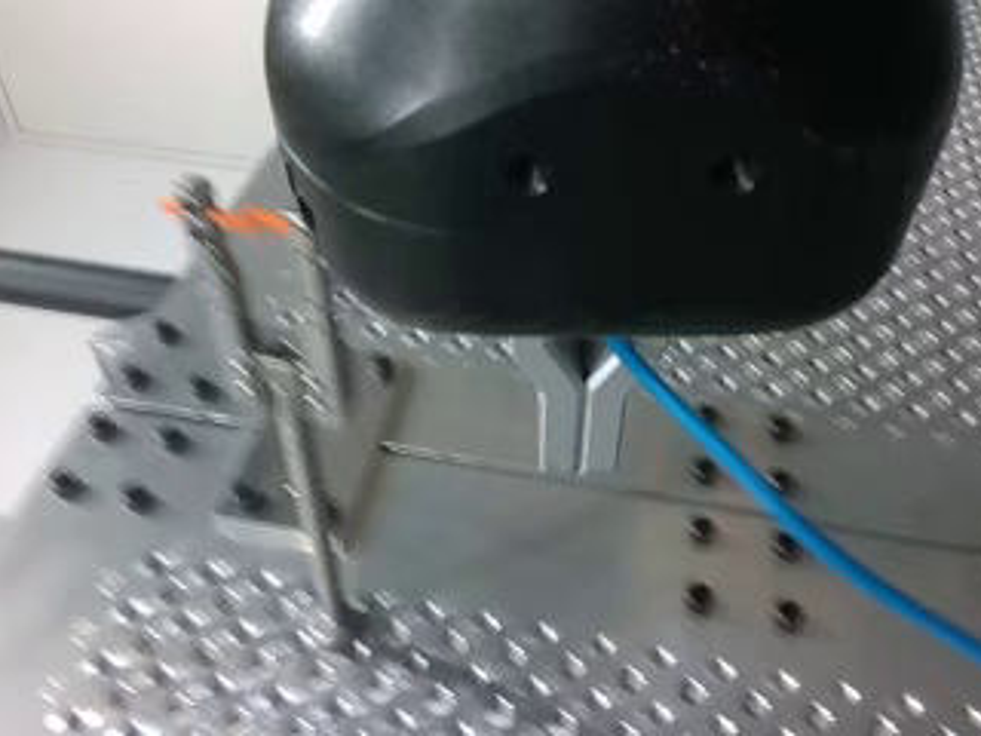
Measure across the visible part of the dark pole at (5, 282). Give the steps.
Actual size ≈ 2.6 cm
Edges: (3, 302), (10, 254)
Size in pixels = √((10 − 3)² + (302 − 254)²) = 49 px
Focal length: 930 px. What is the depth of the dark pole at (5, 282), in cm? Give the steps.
Distance = focal length × actual size / size in pixels = 930 × 2.6 / 49 = 49.3 cm
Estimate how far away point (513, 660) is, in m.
0.31
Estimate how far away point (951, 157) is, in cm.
55.2
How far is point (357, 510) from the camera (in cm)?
35.4
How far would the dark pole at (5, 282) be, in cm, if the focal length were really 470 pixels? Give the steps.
Distance = focal length × actual size / size in pixels = 470 × 2.6 / 49 = 24.9 cm
